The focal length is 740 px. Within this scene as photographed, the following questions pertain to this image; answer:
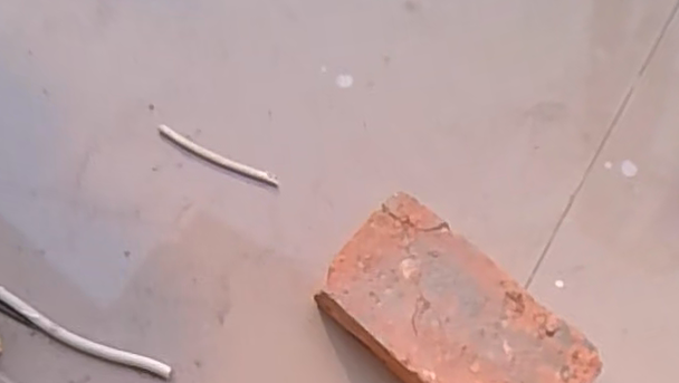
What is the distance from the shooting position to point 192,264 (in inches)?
23.02

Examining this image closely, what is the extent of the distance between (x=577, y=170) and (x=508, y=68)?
4.35 inches

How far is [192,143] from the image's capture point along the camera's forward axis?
61.9cm

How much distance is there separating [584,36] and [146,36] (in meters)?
0.399

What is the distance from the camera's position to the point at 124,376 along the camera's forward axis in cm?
54.8

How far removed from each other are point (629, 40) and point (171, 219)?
0.447 metres

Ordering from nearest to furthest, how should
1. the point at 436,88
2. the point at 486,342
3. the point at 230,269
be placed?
the point at 486,342 → the point at 230,269 → the point at 436,88

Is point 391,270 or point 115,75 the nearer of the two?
point 391,270

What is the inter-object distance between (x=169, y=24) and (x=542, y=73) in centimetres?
33.7

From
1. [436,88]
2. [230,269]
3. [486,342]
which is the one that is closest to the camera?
[486,342]

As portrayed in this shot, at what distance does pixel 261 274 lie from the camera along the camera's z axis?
58.7 centimetres

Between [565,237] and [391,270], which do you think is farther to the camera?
[565,237]

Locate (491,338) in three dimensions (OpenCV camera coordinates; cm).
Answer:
(10.5, 10.2, 51.6)

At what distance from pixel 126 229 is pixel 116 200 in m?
0.027

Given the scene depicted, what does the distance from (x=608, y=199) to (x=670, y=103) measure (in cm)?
12.2

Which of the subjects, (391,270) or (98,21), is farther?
(98,21)

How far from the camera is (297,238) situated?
60.0 centimetres

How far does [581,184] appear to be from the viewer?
62.7cm

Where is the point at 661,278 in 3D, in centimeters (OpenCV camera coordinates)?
(25.4, 6.9, 59.1)

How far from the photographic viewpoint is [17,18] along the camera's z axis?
25.88 inches

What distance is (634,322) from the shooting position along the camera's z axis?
576 mm

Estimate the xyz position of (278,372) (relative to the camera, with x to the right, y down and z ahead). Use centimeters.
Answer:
(-4.6, 13.6, 55.6)

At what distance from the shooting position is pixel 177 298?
0.572 metres
